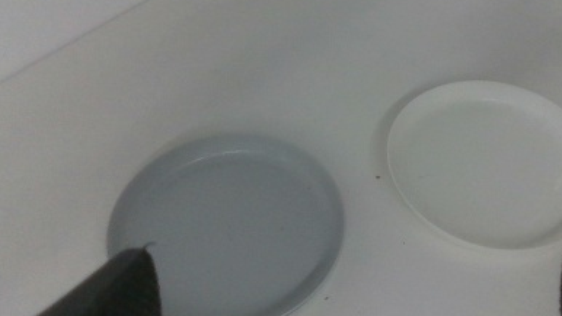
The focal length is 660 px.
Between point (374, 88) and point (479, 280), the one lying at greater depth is point (374, 88).
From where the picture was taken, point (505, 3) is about 28.6 inches away.
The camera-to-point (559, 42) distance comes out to 27.0 inches.
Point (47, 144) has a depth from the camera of 25.4 inches.
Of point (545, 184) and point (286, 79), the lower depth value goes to point (545, 184).
